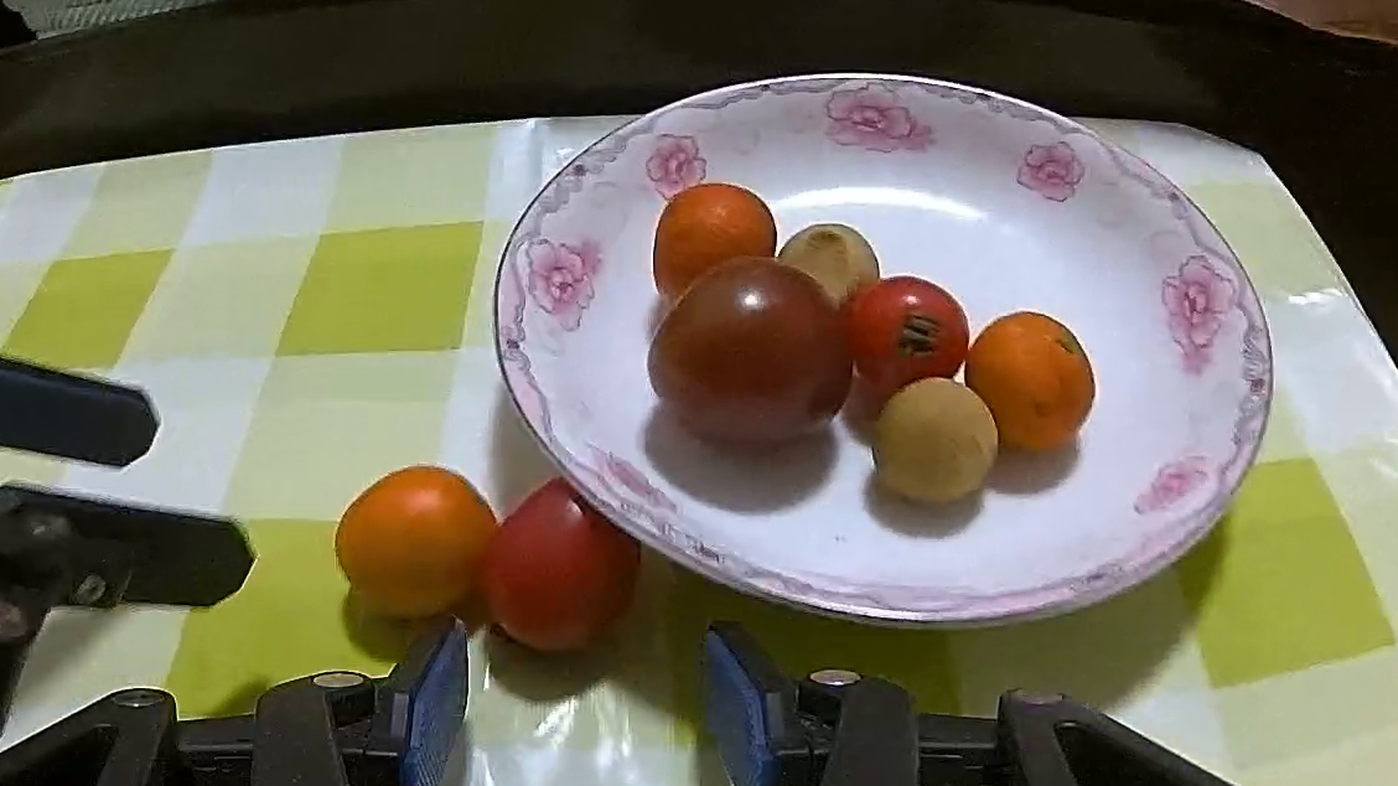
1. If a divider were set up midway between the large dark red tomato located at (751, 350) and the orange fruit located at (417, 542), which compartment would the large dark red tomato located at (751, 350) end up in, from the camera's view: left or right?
right
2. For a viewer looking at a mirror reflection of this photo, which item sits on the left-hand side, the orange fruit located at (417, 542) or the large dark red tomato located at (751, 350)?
the large dark red tomato
